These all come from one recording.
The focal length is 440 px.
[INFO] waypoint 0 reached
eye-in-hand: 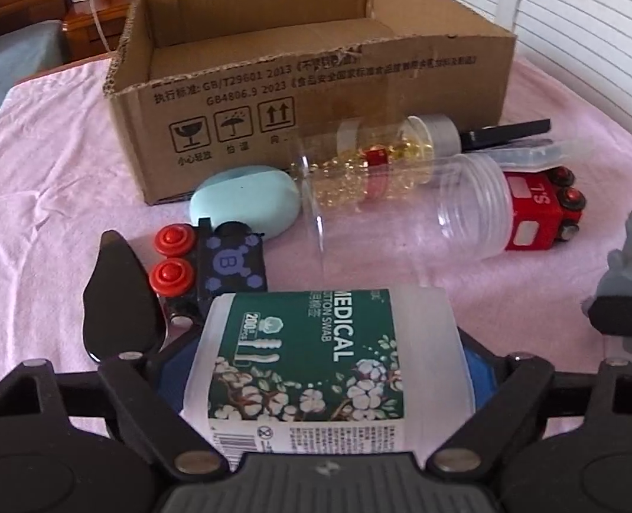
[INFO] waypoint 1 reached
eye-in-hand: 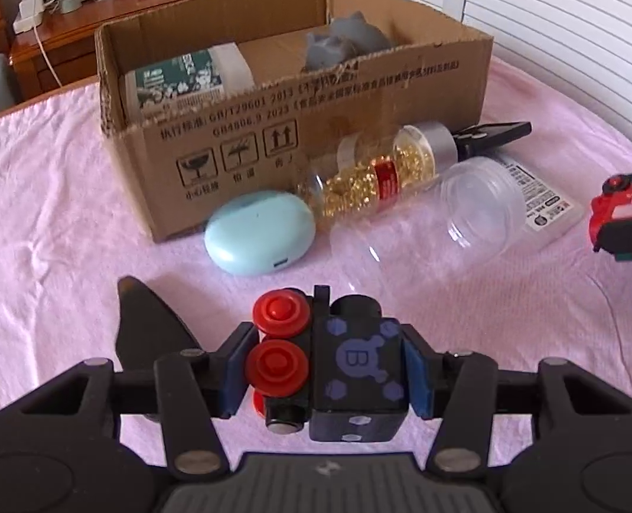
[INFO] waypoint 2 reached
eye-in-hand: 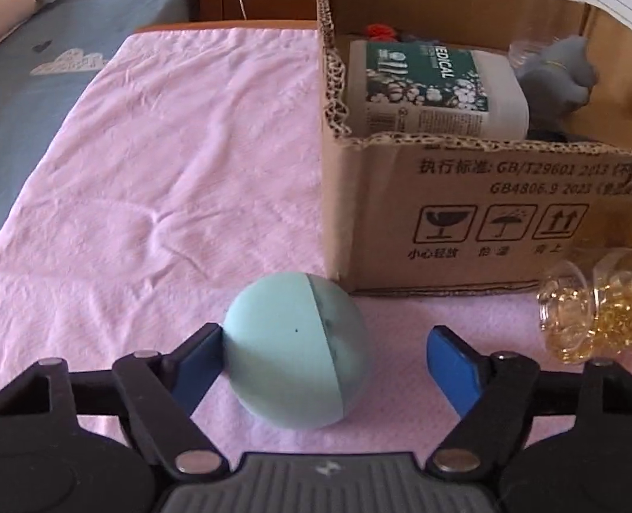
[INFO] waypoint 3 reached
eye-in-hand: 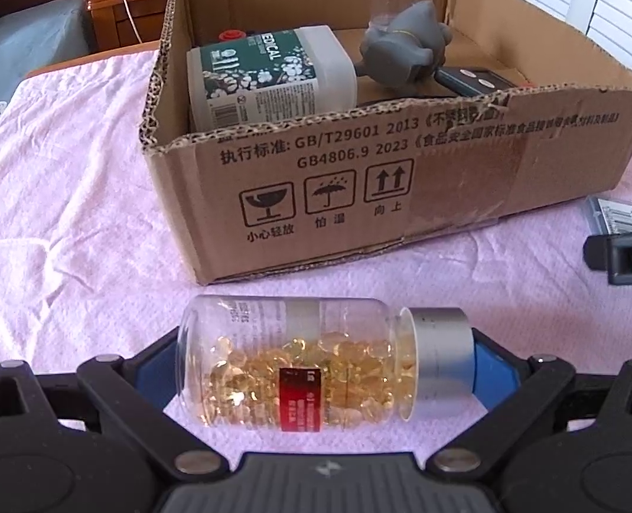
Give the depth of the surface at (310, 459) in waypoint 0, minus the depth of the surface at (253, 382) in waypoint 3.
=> -2.1 in
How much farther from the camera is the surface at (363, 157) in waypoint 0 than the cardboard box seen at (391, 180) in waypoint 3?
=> 1.9 in
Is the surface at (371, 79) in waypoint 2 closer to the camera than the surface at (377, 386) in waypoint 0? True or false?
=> False
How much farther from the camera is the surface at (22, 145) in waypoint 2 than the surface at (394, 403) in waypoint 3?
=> 9.5 in
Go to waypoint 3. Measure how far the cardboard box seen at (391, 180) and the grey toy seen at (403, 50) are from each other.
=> 4.3 in
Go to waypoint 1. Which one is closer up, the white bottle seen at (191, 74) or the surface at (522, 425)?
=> The surface at (522, 425)
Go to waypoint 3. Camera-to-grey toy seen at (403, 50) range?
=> 9.0 in
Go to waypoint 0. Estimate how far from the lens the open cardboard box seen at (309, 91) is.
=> 8.8 in
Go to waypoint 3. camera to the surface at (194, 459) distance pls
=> 2.5 in
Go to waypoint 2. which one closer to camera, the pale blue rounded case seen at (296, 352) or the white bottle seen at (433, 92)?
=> The pale blue rounded case
